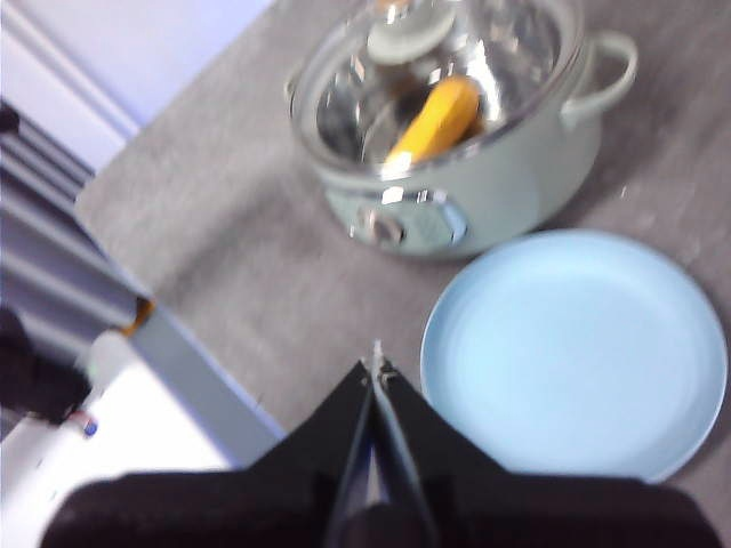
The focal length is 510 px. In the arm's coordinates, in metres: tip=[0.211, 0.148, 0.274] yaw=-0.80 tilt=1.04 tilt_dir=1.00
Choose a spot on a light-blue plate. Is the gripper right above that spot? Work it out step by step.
Light-blue plate: at (575, 348)
Spot straight below the gripper: (513, 540)
Error right in the image ≈ 0.063 m
Error up in the image ≈ 0.121 m
Image right, in the arm's axes = (cos(yaw), sin(yaw)) = (cos(-0.80), sin(-0.80)) = (0.697, -0.717)
Image up, in the arm's axes = (-sin(yaw), cos(yaw)) = (0.717, 0.697)
Move = error right × image right + error up × image up = 0.063 × (0.697, -0.717) + 0.121 × (0.717, 0.697) = (0.131, 0.039) m
New position = tip + move = (0.211, 0.148) + (0.131, 0.039) = (0.342, 0.187) m
Length of the move = √(0.131² + 0.039²) = 0.137 m
Lined up (within 0.02 m)? 0.137 ≥ 0.02, so no
